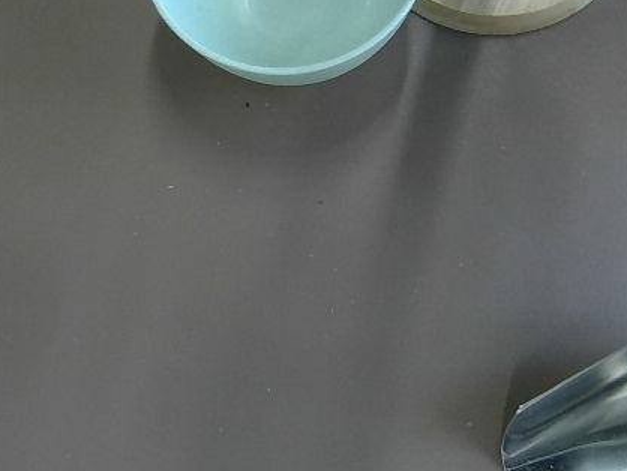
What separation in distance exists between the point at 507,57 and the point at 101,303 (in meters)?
0.246

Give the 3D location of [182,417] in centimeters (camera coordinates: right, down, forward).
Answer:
(-6.5, 9.0, 34.5)

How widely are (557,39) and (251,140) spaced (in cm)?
16.9

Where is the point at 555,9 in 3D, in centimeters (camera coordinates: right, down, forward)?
(12.6, -11.7, 35.7)

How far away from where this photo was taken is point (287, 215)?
35.8cm

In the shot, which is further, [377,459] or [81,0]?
[81,0]

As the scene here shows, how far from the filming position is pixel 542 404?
31.4 cm

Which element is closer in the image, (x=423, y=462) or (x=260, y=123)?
(x=423, y=462)

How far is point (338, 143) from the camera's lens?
1.188ft

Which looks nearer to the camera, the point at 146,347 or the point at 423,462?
the point at 423,462

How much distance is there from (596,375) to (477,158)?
12.2cm

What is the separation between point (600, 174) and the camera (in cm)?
34.6

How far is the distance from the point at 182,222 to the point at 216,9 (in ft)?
0.363

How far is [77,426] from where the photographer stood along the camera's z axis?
349 mm

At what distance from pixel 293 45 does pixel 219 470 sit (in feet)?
0.714

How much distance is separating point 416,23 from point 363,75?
4.0cm

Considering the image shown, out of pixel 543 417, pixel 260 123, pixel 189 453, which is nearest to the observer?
pixel 543 417

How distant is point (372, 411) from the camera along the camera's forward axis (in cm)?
33.7

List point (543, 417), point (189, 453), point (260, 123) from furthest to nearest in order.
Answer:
point (260, 123) > point (189, 453) > point (543, 417)

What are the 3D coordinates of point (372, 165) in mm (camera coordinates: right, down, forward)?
(31, -36, 358)

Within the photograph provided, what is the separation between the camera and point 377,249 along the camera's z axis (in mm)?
350

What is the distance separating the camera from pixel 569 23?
0.362m

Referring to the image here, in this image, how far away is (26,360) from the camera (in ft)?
1.171
